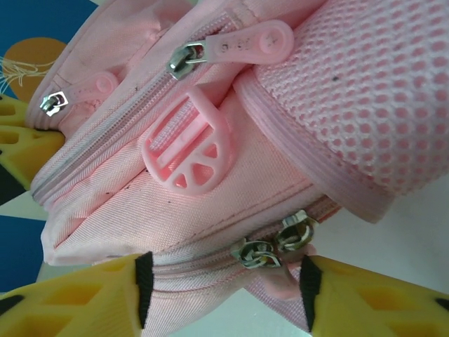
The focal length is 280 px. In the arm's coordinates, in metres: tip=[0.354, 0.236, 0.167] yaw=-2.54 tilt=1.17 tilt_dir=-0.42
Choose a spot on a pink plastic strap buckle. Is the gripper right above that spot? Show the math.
Pink plastic strap buckle: pixel (164, 161)
Going straight down, the gripper lands at: (268, 270)
Gap right in the image ≈ -0.019 m
Gap up in the image ≈ 0.042 m
Image right, in the arm's axes = (cos(yaw), sin(yaw)) = (cos(-2.54), sin(-2.54)) = (-0.824, -0.566)
Image up, in the arm's axes = (-sin(yaw), cos(yaw)) = (0.566, -0.824)
Move = gap right × image right + gap up × image up = -0.019 × (-0.824, -0.566) + 0.042 × (0.566, -0.824) = (0.039, -0.024) m
New position = tip + move = (0.354, 0.236) + (0.039, -0.024) = (0.393, 0.212) m
Length of the move = √(0.039² + (-0.024)²) = 0.046 m
Lined up (within 0.02 m)? 0.046 ≥ 0.02, so no
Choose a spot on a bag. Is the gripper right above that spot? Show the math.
Bag: pixel (205, 158)
Going straight down, the gripper lands at: (268, 270)
Gap right in the image ≈ -0.002 m
Gap up in the image ≈ 0.040 m
Image right, in the arm's axes = (cos(yaw), sin(yaw)) = (cos(-2.54), sin(-2.54)) = (-0.824, -0.566)
Image up, in the arm's axes = (-sin(yaw), cos(yaw)) = (0.566, -0.824)
Move = gap right × image right + gap up × image up = -0.002 × (-0.824, -0.566) + 0.040 × (0.566, -0.824) = (0.024, -0.032) m
New position = tip + move = (0.354, 0.236) + (0.024, -0.032) = (0.378, 0.204) m
Length of the move = √(0.024² + (-0.032)²) = 0.040 m
Lined up (within 0.02 m)? 0.040 ≥ 0.02, so no
